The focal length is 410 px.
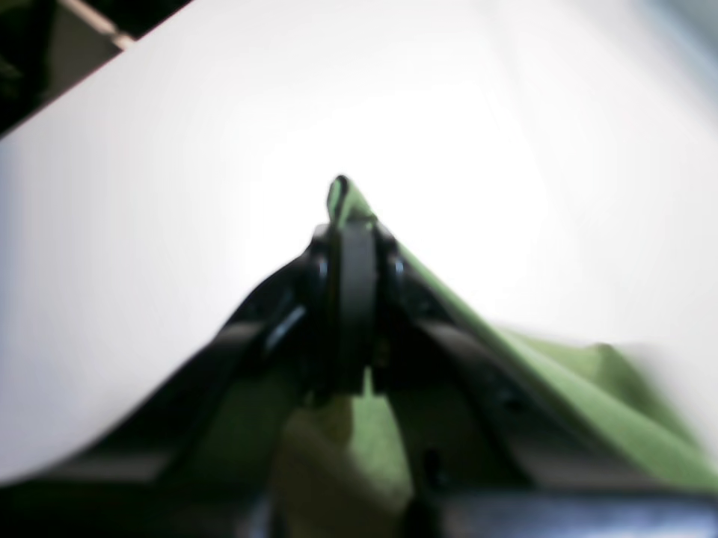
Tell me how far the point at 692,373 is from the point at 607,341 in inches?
3.48

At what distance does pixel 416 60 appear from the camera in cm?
38.0

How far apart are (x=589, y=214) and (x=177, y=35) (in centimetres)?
38.3

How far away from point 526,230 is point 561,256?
3.7cm

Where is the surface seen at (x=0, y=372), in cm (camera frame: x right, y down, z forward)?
(-19.8, 5.7, 21.4)

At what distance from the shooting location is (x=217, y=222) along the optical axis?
0.908 feet

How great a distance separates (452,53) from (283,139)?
0.202m

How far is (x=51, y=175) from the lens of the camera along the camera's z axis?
255 millimetres

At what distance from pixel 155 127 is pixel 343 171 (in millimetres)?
139

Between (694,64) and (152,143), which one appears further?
(694,64)

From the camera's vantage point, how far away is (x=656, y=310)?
0.363 m

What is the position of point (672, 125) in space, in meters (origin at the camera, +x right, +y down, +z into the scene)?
(0.347, -0.160, 0.463)

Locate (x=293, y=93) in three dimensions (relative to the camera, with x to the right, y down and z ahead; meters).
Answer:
(-0.054, -0.143, 0.330)

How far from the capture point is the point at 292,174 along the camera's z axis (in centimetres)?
30.5

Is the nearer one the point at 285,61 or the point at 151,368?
the point at 151,368

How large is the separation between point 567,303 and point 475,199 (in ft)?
0.370

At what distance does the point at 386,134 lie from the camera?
13.48 inches

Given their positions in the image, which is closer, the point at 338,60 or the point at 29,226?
the point at 29,226

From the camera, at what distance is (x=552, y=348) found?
316mm

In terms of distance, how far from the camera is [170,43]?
310 millimetres

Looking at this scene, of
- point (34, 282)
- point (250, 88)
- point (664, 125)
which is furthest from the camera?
point (664, 125)

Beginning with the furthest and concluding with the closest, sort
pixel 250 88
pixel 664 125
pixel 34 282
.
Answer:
pixel 664 125 > pixel 250 88 > pixel 34 282

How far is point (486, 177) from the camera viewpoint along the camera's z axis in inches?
14.07
